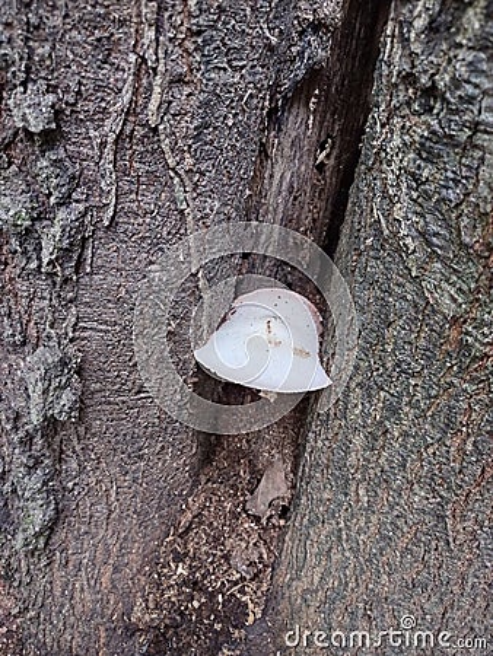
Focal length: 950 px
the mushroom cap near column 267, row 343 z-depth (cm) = 46.8
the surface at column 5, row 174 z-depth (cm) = 39.6
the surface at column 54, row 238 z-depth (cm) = 41.0
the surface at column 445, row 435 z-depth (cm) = 41.6
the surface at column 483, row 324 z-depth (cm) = 38.5
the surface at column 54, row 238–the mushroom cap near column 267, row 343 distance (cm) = 11.9
